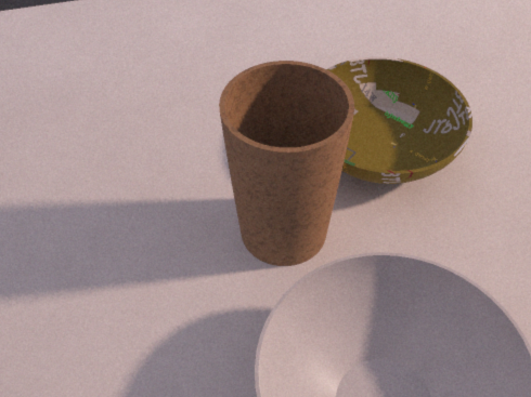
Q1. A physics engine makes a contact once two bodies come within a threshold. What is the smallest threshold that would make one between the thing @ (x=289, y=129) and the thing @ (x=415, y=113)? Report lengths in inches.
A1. 0.6 in.

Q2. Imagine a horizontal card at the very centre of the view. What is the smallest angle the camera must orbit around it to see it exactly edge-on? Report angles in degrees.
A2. 51 deg.

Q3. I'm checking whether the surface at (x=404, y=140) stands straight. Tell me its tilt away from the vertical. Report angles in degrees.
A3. 90 deg.

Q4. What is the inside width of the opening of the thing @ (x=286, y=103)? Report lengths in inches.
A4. 2.4 in.

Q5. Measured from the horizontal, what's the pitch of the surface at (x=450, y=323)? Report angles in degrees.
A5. 45 deg.

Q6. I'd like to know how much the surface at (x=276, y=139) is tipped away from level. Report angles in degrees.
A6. 86 deg.

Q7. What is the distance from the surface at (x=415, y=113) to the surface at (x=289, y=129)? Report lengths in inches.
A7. 4.9 in.

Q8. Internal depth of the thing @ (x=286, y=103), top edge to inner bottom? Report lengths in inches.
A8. 3.9 in.

